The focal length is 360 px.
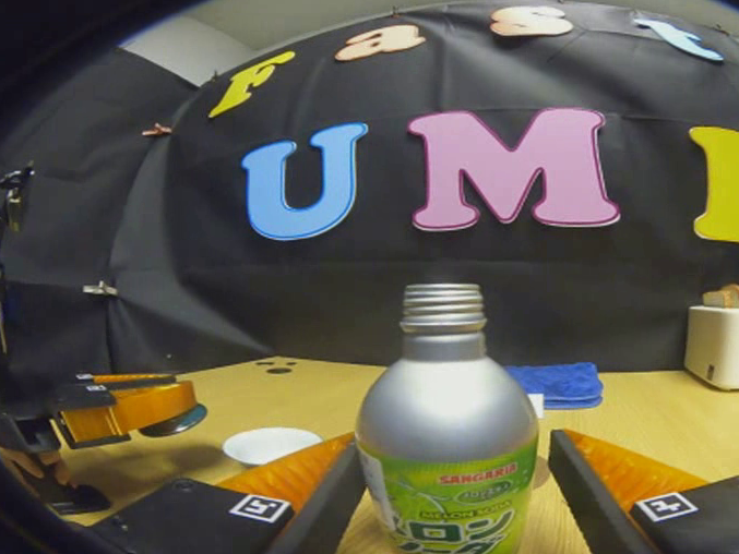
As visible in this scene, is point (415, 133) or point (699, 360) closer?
point (699, 360)

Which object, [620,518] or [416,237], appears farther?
[416,237]

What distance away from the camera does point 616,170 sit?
1.499 feet

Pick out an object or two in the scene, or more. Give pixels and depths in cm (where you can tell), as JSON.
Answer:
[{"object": "green label", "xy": [460, 517], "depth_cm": 8.7}, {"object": "teacup", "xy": [269, 444]}]

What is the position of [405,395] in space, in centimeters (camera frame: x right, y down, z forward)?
(1.0, 4.2, 10.3)

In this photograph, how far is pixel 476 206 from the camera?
1.910 ft

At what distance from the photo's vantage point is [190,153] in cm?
85.2

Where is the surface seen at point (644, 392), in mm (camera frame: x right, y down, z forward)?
(390, 187, 357)

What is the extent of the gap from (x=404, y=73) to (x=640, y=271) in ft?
2.13

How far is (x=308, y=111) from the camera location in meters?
0.70

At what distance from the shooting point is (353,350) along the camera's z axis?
0.72 m

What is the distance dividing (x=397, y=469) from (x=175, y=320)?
30.26 inches

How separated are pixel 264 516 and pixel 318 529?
0.68 inches

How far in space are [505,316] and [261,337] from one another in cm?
52.9

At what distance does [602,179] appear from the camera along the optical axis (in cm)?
46.8

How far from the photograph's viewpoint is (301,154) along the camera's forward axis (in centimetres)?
71.3

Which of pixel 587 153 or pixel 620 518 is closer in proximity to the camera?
pixel 620 518

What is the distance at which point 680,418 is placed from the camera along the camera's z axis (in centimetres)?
24.5
